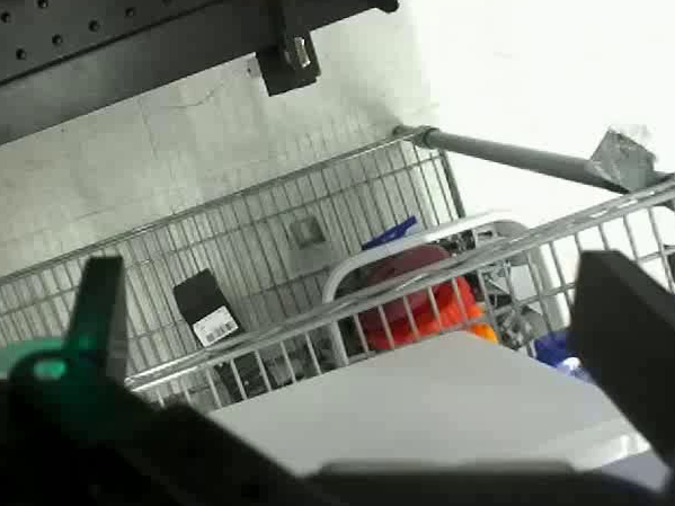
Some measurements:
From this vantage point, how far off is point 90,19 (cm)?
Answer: 53.2 cm.
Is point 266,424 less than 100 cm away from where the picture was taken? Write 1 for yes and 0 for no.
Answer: 1
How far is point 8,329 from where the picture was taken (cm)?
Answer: 129.0 cm.
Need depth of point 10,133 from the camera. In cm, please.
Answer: 53.9 cm.
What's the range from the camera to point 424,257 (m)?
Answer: 1.201 m.
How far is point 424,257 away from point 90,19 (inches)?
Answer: 29.3 in.
